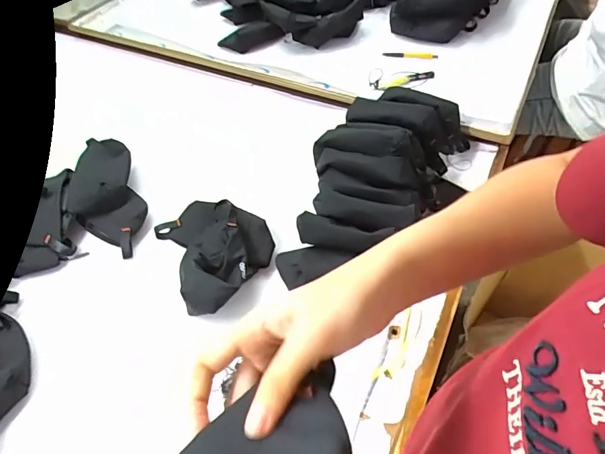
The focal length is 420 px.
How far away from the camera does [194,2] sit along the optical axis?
4.060 feet

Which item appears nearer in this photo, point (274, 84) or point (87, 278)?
point (87, 278)

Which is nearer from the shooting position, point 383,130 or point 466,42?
point 383,130

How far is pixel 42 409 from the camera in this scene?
588mm

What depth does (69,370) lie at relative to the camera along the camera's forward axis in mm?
620

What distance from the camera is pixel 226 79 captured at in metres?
1.048

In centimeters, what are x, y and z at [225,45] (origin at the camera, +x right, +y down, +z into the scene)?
(-19.3, -45.2, 104.2)

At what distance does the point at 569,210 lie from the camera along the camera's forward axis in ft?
0.945

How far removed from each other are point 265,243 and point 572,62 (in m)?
0.978

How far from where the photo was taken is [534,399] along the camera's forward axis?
0.205 metres

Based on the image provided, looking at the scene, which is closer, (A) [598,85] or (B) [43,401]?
(B) [43,401]

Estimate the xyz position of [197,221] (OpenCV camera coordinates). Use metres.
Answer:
(-0.179, -0.010, 0.709)

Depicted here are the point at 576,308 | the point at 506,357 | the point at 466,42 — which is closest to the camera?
the point at 576,308

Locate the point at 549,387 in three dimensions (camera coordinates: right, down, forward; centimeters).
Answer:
(11.7, 7.6, 19.8)

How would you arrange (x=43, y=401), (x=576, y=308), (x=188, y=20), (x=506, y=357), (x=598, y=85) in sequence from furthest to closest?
(x=188, y=20) > (x=598, y=85) > (x=43, y=401) > (x=506, y=357) > (x=576, y=308)

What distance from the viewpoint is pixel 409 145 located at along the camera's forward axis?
0.702 metres

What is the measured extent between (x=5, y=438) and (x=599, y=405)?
677 mm

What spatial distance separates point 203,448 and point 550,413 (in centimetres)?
17.3

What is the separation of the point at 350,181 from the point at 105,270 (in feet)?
1.453

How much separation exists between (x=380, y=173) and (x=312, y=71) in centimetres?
38.7

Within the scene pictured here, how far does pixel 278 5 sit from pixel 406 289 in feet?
3.172

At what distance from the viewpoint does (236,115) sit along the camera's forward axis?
43.92 inches

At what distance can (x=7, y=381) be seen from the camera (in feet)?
1.867
